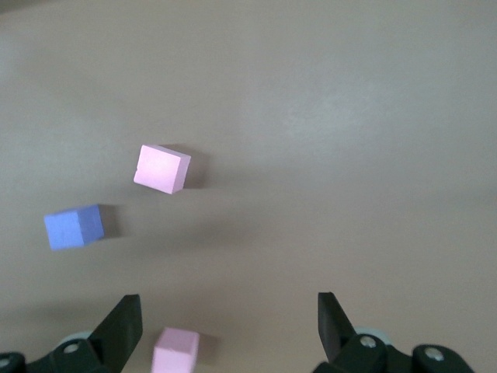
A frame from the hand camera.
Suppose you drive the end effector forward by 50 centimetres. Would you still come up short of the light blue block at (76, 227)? No.
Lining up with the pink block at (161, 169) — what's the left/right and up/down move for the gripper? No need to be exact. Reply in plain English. Approximately 12 centimetres to the left and 5 centimetres up.
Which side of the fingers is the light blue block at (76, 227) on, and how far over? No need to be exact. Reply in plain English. For the light blue block at (76, 227): 27 centimetres to the left.
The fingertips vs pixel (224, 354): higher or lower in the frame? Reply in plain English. The fingertips are higher in the frame.
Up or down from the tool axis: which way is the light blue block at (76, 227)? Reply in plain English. In gripper coordinates, the vertical direction toward the light blue block at (76, 227) is down.
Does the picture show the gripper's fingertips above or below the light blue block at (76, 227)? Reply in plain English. The gripper's fingertips appear below the light blue block at (76, 227) in the picture.
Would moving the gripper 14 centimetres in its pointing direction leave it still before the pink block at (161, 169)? Yes.
